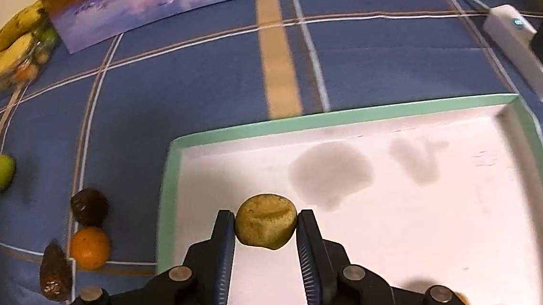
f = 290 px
Input: Does the white tray near column 450, row 191 appear somewhere other than left of the photo's centre?
Output: yes
Input: If this photo were placed immediately to the left of another photo, would the white tray near column 450, row 191 be closer to the join than to this photo's outer edge?
Output: yes
